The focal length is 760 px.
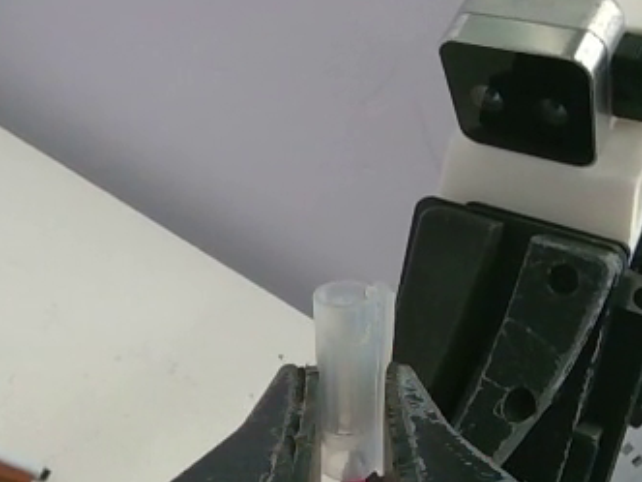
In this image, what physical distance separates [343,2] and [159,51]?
0.209m

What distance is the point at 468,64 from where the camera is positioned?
199mm

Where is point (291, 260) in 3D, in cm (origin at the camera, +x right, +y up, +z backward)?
(-3.2, -2.2, -83.8)

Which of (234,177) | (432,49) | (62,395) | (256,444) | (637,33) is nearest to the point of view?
(256,444)

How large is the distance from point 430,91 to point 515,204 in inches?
20.50

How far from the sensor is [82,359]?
63.2 cm

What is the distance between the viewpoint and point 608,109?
0.643 feet

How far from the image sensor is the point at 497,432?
190 millimetres

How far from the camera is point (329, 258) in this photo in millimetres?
821

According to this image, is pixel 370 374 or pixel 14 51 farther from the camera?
pixel 14 51

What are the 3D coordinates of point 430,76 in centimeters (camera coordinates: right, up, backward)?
(10.2, 15.2, -71.4)

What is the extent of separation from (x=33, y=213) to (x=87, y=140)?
5.77 inches

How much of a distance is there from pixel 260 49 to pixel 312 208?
6.59 inches

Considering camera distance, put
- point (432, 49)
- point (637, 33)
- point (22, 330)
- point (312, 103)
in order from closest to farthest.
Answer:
1. point (637, 33)
2. point (22, 330)
3. point (432, 49)
4. point (312, 103)

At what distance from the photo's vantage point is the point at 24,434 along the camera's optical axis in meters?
0.548

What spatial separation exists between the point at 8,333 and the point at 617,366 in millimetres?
536

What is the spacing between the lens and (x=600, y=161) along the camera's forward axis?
205mm

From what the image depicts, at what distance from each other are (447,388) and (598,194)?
6.7 centimetres

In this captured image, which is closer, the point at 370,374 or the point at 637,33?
the point at 370,374

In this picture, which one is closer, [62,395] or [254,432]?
[254,432]

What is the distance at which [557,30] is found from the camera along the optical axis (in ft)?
0.608

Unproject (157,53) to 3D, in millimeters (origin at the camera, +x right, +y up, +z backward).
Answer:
(-169, 194, -809)

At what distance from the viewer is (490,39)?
19.1cm
